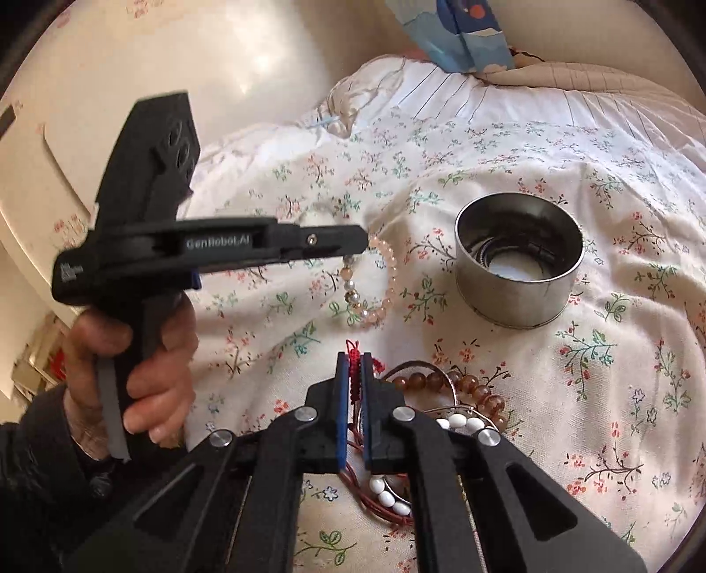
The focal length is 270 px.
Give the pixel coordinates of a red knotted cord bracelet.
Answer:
[353,368]

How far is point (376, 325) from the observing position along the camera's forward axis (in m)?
0.203

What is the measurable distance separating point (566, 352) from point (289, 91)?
3.126 ft

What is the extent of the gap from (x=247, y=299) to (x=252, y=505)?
0.235m

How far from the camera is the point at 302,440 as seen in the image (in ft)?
0.226

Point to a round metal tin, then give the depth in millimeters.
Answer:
(518,260), 193 millimeters

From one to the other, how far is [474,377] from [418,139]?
40.7cm

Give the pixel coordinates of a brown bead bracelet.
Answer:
(467, 385)

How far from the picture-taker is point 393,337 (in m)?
0.192

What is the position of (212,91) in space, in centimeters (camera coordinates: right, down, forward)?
(-40.6, -58.8, 53.1)

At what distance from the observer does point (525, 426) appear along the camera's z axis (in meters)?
0.115

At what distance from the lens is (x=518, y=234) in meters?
0.196

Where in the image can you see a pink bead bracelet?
(388, 282)

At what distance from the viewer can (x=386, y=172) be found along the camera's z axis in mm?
367

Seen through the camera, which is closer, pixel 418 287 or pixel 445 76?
pixel 418 287

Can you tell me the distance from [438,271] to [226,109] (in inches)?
30.63

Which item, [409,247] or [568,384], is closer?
[568,384]

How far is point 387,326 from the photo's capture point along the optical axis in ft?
0.657

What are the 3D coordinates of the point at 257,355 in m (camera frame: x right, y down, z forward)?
(-0.088, 0.054, 0.231)

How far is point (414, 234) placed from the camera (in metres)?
0.231

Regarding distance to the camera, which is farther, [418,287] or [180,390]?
[418,287]
